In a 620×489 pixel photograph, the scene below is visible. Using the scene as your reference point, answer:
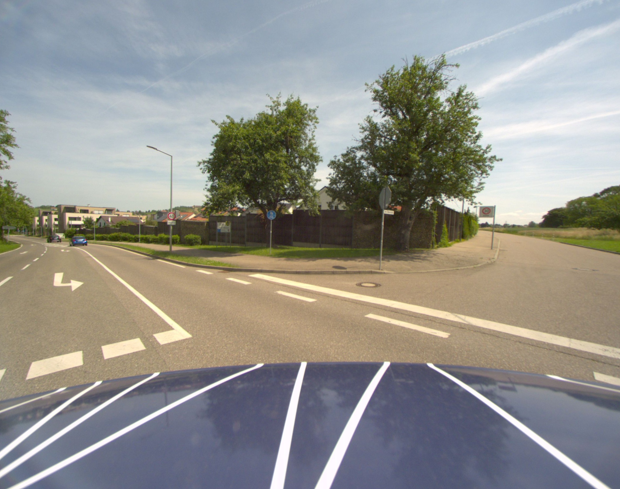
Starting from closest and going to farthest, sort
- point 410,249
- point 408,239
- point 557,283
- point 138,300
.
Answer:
point 138,300
point 557,283
point 408,239
point 410,249

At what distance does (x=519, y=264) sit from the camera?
44.7ft

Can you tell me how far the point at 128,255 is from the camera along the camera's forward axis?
19.9 meters

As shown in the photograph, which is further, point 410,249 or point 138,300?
point 410,249

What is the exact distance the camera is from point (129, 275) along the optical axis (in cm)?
1051

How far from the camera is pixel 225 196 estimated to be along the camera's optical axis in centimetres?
1587

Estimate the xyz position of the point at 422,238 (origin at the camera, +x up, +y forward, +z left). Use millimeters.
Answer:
(432, 17833, -8063)

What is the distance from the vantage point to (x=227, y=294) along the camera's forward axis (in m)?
7.13

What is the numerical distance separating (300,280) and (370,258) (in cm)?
566

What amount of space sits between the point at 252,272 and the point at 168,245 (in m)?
24.1

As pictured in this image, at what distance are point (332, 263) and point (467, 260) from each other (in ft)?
25.3

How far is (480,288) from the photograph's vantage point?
8.26 m

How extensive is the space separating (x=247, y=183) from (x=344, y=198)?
20.8 feet

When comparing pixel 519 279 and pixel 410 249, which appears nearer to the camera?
pixel 519 279

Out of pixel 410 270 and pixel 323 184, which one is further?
pixel 323 184

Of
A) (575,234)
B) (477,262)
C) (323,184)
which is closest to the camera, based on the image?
(477,262)

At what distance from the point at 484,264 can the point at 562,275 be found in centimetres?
275

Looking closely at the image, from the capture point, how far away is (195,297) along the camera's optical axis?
265 inches

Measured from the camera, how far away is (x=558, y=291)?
797cm

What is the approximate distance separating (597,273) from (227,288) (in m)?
16.0

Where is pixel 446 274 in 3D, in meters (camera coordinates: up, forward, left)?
(-1.29, 10.67, -5.81)

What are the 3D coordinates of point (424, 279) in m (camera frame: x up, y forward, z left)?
(-1.37, 9.68, -4.45)

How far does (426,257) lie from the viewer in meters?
14.5
